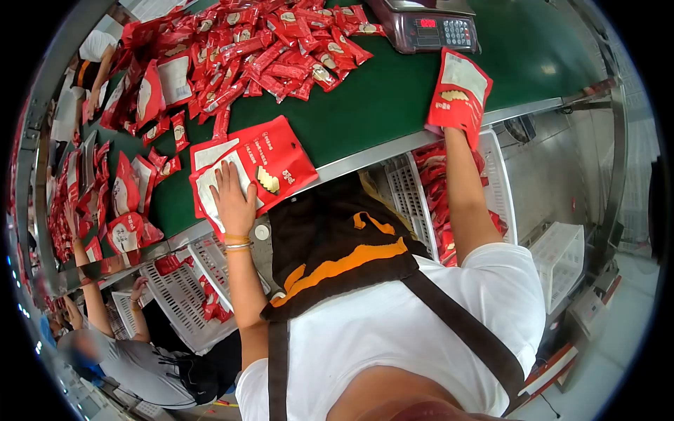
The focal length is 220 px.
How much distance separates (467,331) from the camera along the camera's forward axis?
0.149 metres

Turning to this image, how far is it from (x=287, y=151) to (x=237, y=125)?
207 millimetres

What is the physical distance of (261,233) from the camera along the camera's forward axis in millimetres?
922

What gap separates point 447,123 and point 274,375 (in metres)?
0.580

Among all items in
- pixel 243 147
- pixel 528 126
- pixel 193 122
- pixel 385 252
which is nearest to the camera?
pixel 385 252

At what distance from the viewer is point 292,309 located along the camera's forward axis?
258 mm

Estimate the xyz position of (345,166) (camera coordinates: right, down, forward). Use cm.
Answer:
(2.2, -10.3, 50.4)

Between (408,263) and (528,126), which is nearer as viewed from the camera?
(408,263)

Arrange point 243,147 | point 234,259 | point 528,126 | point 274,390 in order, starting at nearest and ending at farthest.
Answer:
point 274,390 < point 234,259 < point 243,147 < point 528,126

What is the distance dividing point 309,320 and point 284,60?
1.811ft

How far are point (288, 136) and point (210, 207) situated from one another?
9.98 inches

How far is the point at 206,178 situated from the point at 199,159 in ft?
0.326

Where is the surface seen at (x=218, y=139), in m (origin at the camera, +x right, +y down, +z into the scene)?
(-0.300, -0.180, 0.471)

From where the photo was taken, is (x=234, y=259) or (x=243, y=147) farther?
(x=243, y=147)

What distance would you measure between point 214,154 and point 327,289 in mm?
468

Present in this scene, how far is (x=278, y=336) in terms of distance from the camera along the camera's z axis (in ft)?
0.760

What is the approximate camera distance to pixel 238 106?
0.487m

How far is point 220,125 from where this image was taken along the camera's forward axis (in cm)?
46.3

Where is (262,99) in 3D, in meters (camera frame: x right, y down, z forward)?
(-0.190, -0.287, 0.482)

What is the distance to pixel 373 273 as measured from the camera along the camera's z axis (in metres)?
0.244

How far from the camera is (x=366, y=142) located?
493mm

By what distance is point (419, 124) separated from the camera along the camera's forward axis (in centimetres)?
48.3
